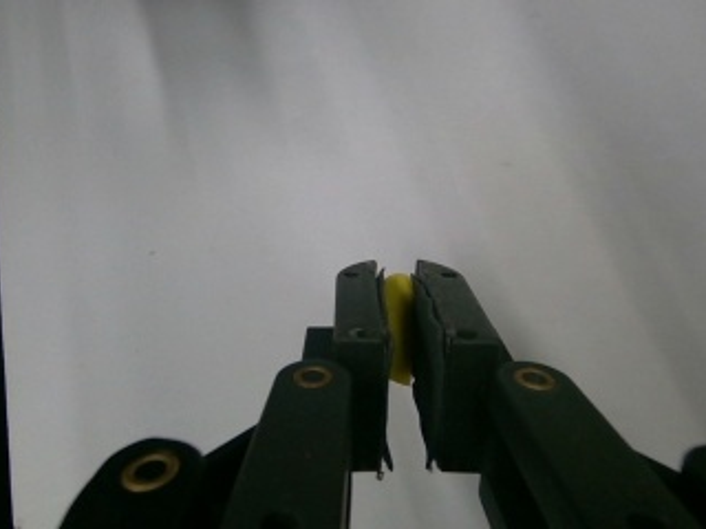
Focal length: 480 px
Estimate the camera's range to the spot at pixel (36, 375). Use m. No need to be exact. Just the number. 0.15
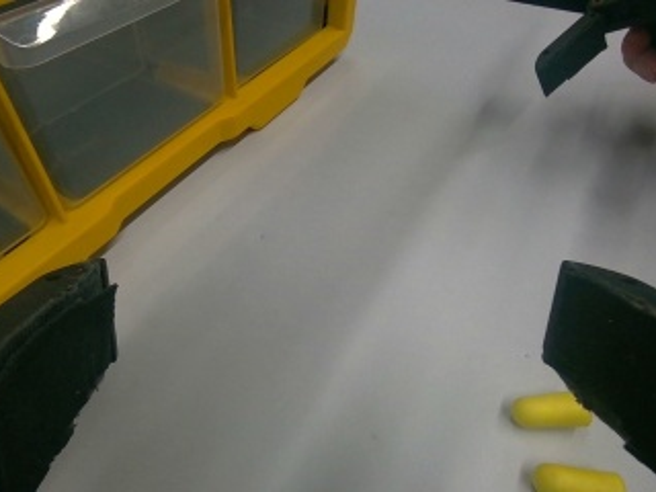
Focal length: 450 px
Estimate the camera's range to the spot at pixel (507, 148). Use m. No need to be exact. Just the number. 0.28
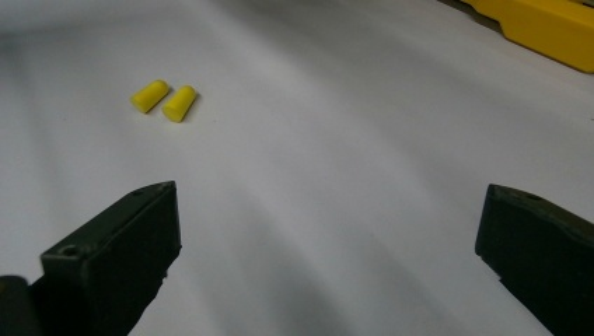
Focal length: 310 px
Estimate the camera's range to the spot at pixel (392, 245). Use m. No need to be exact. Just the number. 0.13
